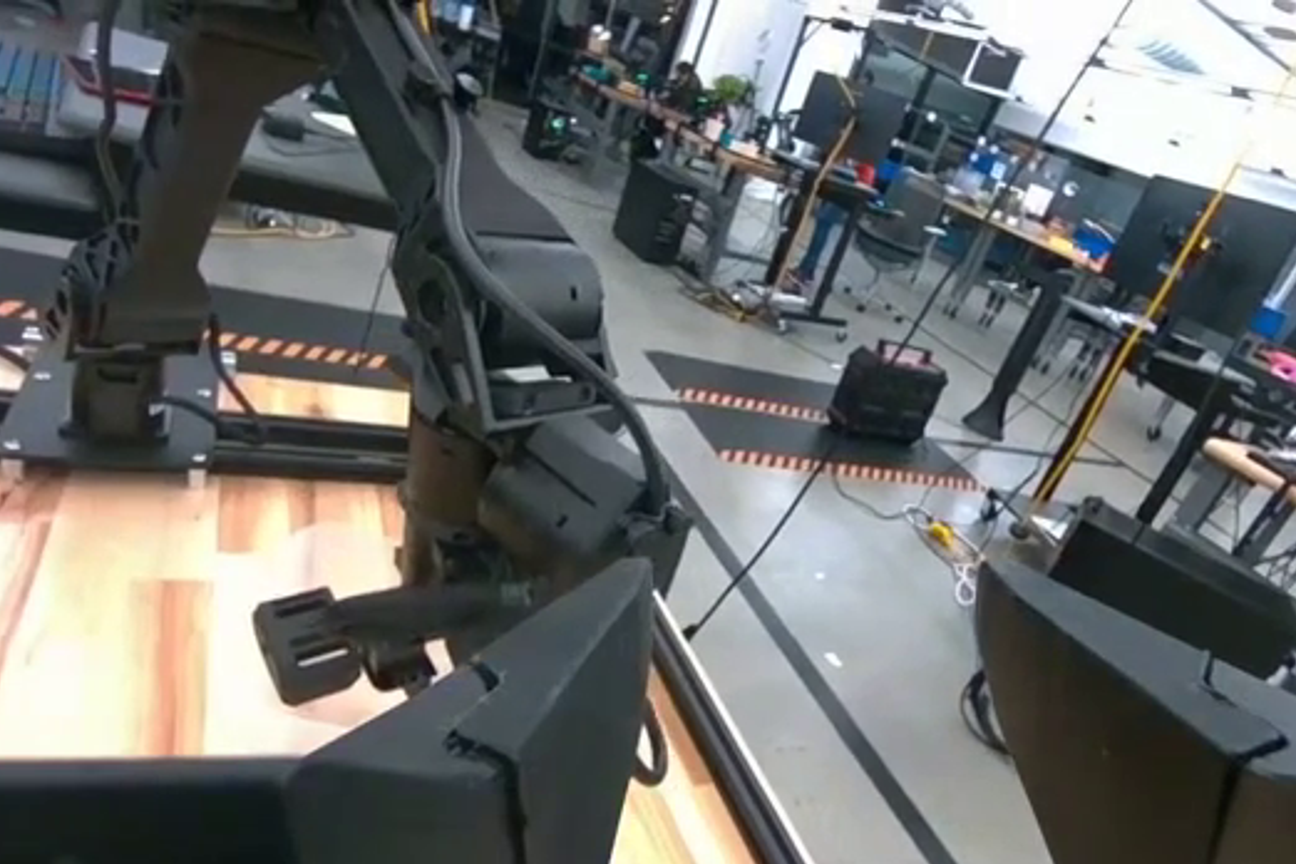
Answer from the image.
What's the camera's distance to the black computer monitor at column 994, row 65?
about 5018 mm
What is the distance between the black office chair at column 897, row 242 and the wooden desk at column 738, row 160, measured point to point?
about 1156 mm
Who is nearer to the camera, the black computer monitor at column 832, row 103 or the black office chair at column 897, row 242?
the black computer monitor
